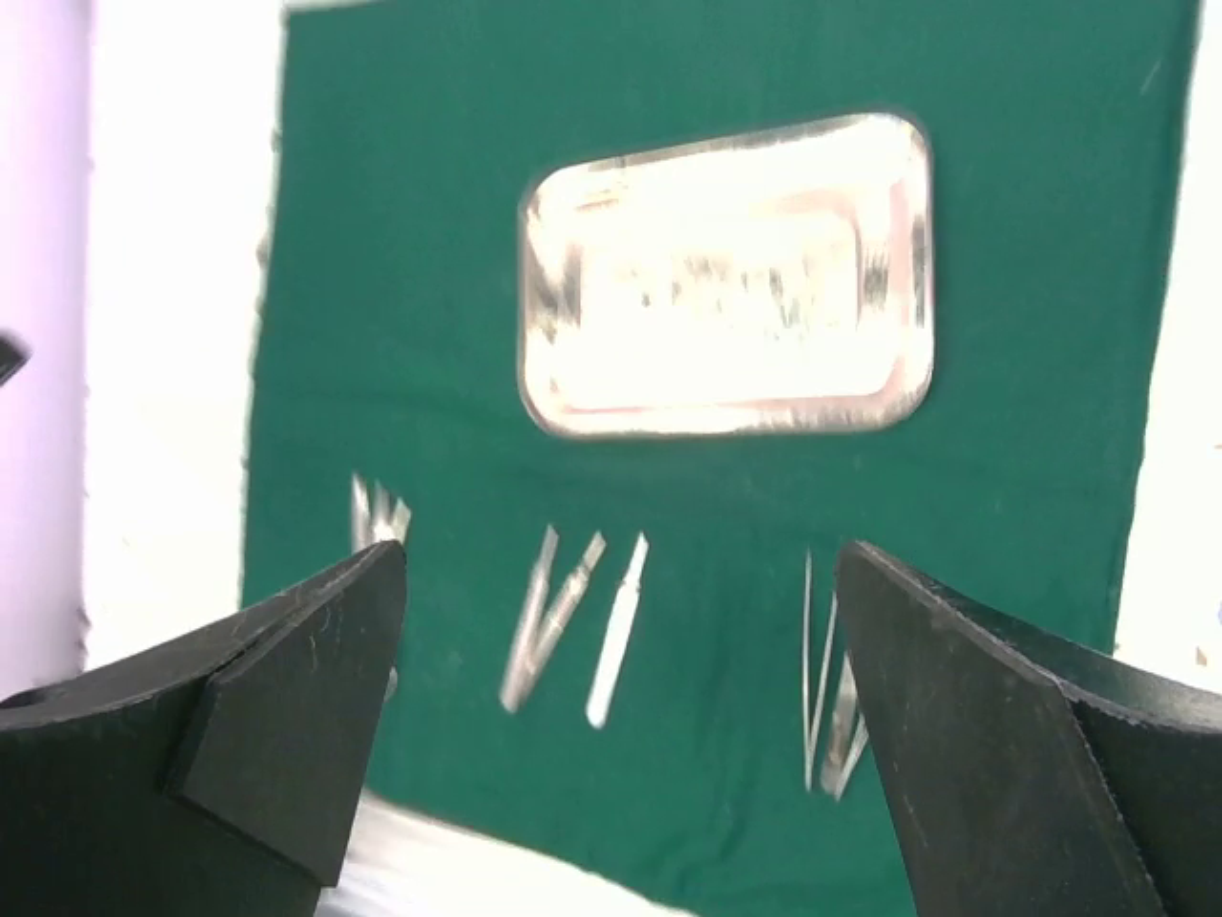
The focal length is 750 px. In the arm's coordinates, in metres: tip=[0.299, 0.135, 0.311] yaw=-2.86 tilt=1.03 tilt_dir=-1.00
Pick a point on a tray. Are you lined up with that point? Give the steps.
Tray: at (728, 274)
Spot straight below the gripper: (857, 542)
Error right in the image ≈ -0.068 m
Error up in the image ≈ 0.157 m
Image right, in the arm's axes = (cos(yaw), sin(yaw)) = (cos(-2.86), sin(-2.86)) = (-0.961, -0.278)
Image up, in the arm's axes = (-sin(yaw), cos(yaw)) = (0.278, -0.961)
Move = error right * image right + error up * image up = -0.068 * (-0.961, -0.278) + 0.157 * (0.278, -0.961) = (0.109, -0.132) m
Target = tip + move = (0.299, 0.135) + (0.109, -0.132) = (0.408, 0.003) m
Distance to move = sqrt(0.109^2 + (-0.132)^2) = 0.171 m
Lined up (within 0.02 m)? 0.171 >= 0.02, so no
